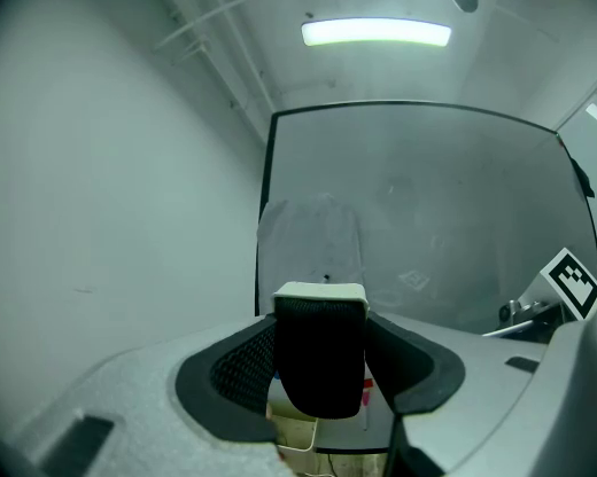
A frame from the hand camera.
Let me check the distance from the spot at pixel 252,214 to the eraser located at 319,338. (Unit: millimeters) Roughly is fine. Digits only.
2453

What's the depth to the eraser located at 319,338? (Unit: millimeters) Roughly is fine. Digits only.
86

Which one's nearer, the spot at pixel 358,313 or the spot at pixel 243,282?
spot at pixel 358,313

